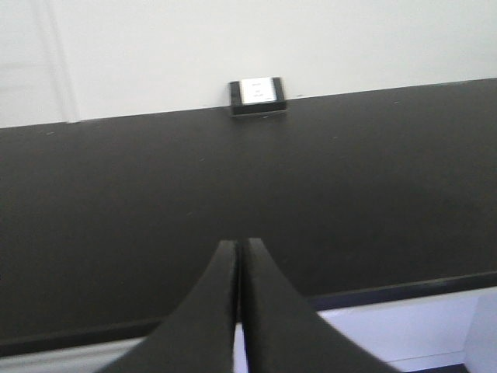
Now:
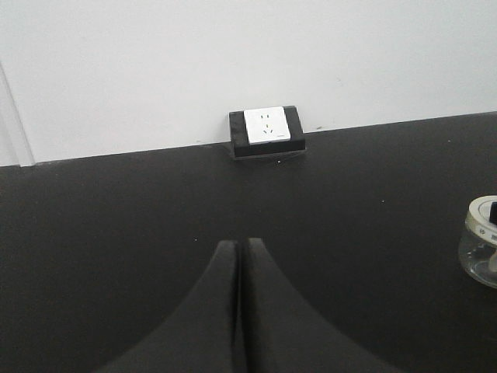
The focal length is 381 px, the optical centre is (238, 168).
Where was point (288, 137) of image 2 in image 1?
[274, 100]
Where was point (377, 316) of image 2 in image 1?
[314, 190]
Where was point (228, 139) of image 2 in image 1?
[228, 103]
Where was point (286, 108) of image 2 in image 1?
[273, 78]
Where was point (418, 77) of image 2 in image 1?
[377, 55]
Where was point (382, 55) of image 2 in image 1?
[348, 37]
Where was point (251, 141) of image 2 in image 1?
[245, 103]
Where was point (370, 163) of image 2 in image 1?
[333, 117]
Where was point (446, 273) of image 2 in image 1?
[365, 171]
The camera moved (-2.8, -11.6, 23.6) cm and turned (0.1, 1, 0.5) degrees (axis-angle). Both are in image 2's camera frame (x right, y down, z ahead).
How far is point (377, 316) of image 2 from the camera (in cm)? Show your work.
Match in image 1: (314, 190)
Lens distortion: small
Without the rotation = (314, 190) rotated by (-0.1, -1, -0.5) degrees = (307, 190)
Shift in y = 190 - 316 = -126 px
Pixels from centre = 190 - 168 = 22 px
Depth = (focal length * move down - pixels from centre * move ahead) / shift = (381 * (-11.6) - 22 * 23.6) / (-126) = (-4419.6 - 519.2) / (-126) = -4938.8 / (-126) = 39.2 cm
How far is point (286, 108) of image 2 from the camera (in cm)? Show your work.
Match in image 1: (273, 78)
Lens distortion: small
Without the rotation = (273, 78) rotated by (-0.1, -1, -0.5) degrees = (266, 79)
Shift in y = 79 - 108 = -29 px
Pixels from centre = 79 - 168 = -89 px
Depth = (focal length * move down - pixels from centre * move ahead) / shift = (381 * (-11.6) - (-89) * 23.6) / (-29) = (-4419.6 - (-2100.4)) / (-29) = -2319.2 / (-29) = 80.0 cm
